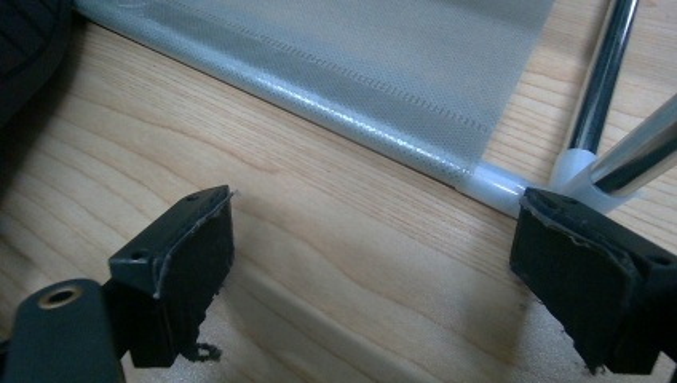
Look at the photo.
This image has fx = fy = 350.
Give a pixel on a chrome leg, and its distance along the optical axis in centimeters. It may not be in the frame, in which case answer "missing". <599, 96>, 12.1 centimetres
